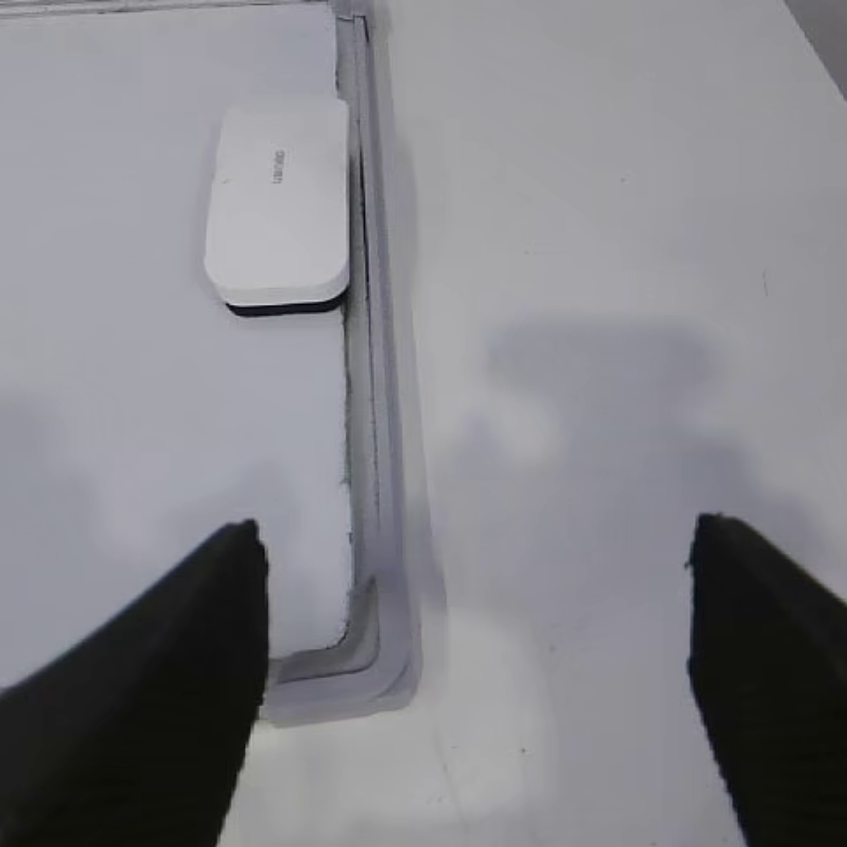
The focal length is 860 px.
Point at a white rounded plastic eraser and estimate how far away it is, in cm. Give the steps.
Position in the image: (277, 228)
Opposite edges: (210, 202), (346, 202)
Size in pixels = 346 - 210 = 136 px
True size ~ 6.1 cm
Depth = focal length * true size / size in pixels = 860 * 6.1 / 136 = 38.6 cm
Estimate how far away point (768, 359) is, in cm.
40.2
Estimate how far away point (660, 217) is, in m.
0.457
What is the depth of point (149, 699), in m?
0.080
